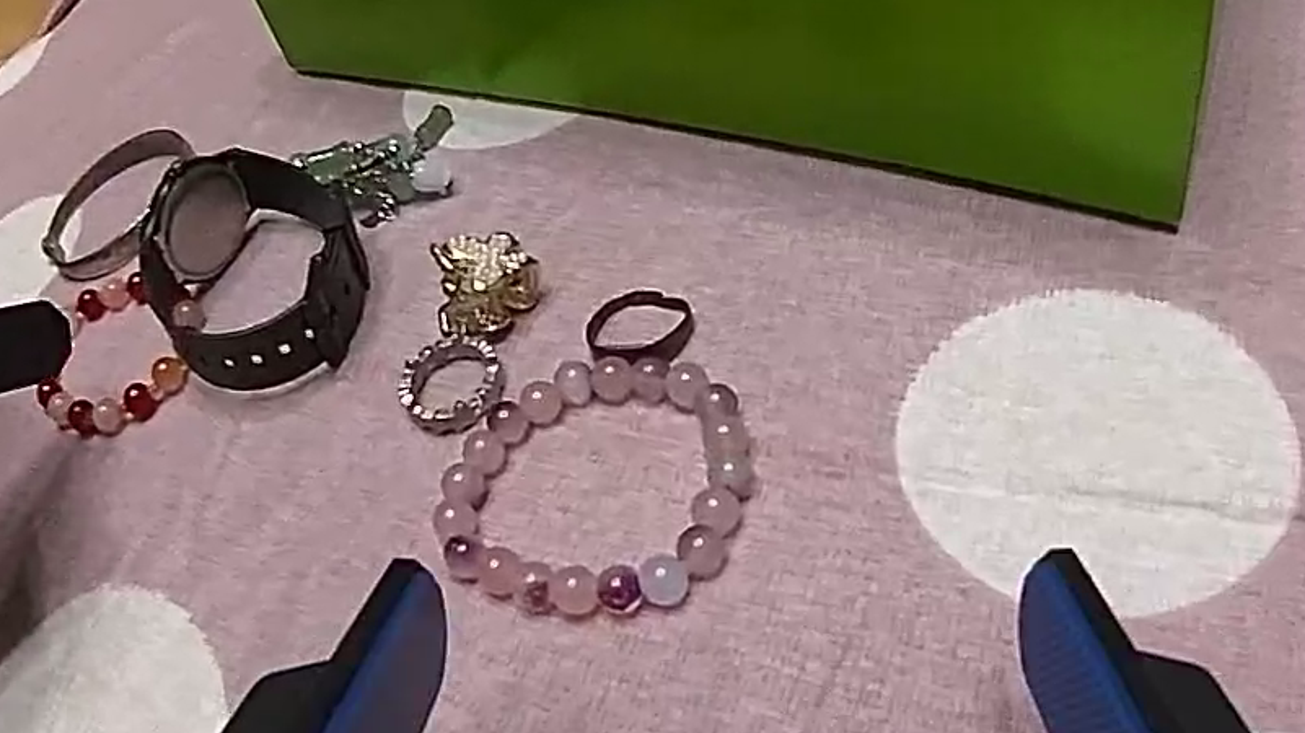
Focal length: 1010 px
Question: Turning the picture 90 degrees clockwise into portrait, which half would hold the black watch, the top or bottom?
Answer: top

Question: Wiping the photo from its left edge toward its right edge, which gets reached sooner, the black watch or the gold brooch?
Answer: the black watch

